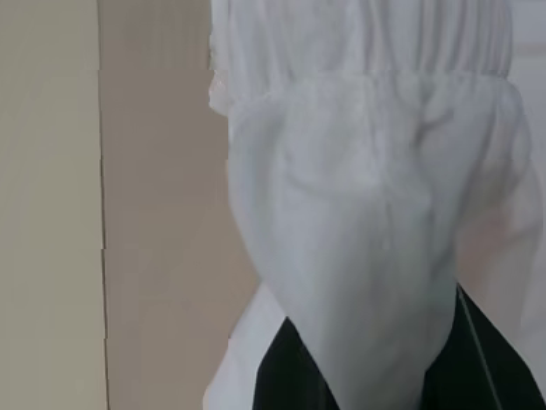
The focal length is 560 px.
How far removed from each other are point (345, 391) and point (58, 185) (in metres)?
0.339

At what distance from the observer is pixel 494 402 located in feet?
0.190

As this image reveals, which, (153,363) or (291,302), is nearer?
(291,302)

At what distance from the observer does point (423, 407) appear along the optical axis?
60 mm

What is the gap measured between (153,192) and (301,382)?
10.42 inches

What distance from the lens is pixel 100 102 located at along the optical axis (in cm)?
37.1

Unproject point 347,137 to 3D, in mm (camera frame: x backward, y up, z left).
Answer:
(-63, 8, -9)

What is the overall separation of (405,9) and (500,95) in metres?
0.017

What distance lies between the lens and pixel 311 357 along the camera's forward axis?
2.44 inches

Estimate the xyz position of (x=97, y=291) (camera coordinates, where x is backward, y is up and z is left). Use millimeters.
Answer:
(-312, -49, 97)

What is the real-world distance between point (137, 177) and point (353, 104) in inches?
10.85

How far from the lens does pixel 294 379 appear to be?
0.061 metres

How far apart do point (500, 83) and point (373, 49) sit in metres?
0.018

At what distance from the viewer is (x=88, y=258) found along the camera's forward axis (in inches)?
12.82

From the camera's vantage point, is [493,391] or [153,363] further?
[153,363]

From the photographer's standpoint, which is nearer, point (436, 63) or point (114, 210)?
point (436, 63)

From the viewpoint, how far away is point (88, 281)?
0.319 metres

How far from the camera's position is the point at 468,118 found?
0.067 metres

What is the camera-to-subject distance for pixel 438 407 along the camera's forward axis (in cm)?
5.8

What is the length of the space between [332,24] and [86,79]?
354 mm

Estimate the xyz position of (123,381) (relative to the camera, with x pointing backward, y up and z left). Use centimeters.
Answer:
(-28.1, -9.0, 7.5)
